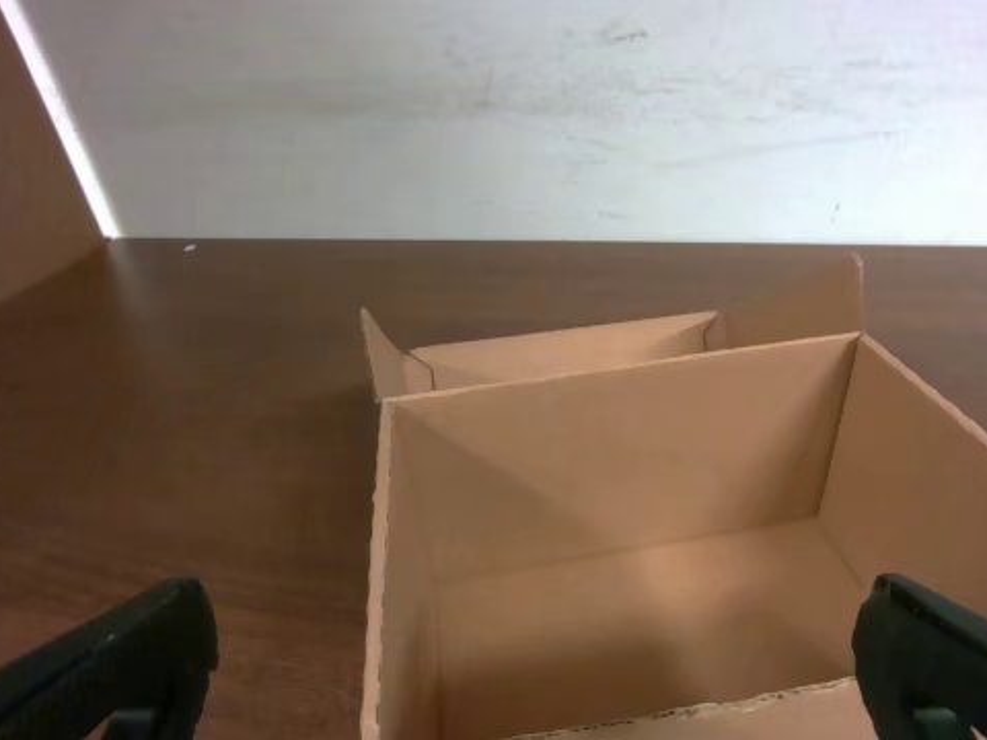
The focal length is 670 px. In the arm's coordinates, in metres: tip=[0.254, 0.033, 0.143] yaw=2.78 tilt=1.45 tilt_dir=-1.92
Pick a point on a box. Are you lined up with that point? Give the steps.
Box: pixel (648, 516)
Where the gripper would land if lowered vertically: below the picture
Gap right in the picture ≈ 0.039 m
Gap up in the picture ≈ 0.152 m
Picture right, in the arm's axes = (cos(yaw), sin(yaw)) = (cos(2.78), sin(2.78)) = (-0.935, 0.354)
Picture up, in the arm's axes = (-sin(yaw), cos(yaw)) = (-0.354, -0.935)
Move = gap right × picture right + gap up × picture up = 0.039 × (-0.935, 0.354) + 0.152 × (-0.354, -0.935) = (-0.090, -0.128) m
New position = tip + move = (0.254, 0.033) + (-0.090, -0.128) = (0.164, -0.095) m
Length of the move = √((-0.090)² + (-0.128)²) = 0.156 m
Lined up (within 0.02 m)? 0.156 ≥ 0.02, so no
